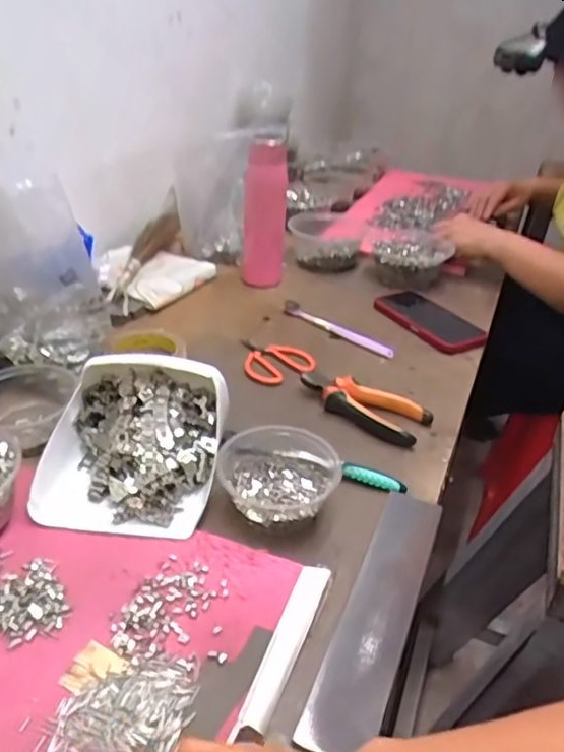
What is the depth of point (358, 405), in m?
0.677
